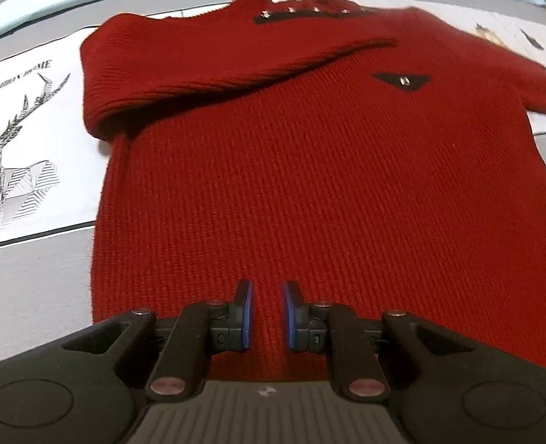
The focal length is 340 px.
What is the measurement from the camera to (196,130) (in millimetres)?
295

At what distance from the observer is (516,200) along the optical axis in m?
0.285

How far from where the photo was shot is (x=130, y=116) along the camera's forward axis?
0.953 feet

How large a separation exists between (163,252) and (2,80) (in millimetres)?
392

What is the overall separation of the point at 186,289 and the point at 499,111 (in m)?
0.401

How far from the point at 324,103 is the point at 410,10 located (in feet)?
0.966

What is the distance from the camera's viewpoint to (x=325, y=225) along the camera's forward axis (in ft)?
0.873

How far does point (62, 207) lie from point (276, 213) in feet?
0.642

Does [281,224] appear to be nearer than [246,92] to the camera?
Yes

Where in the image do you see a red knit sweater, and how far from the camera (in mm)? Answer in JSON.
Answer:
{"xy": [325, 174], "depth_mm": 285}

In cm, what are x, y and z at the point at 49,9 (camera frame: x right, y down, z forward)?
(-39.2, -36.4, 40.5)

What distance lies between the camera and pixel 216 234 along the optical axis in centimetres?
25.6

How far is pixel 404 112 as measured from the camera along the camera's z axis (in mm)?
323

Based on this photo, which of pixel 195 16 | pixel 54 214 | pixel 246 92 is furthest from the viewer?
pixel 195 16

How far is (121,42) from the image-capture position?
0.980 ft

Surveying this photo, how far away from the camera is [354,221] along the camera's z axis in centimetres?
26.8

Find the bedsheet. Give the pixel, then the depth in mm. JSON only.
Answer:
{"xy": [7, 266], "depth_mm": 238}

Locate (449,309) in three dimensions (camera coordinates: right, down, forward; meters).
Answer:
(0.137, 0.070, 0.232)
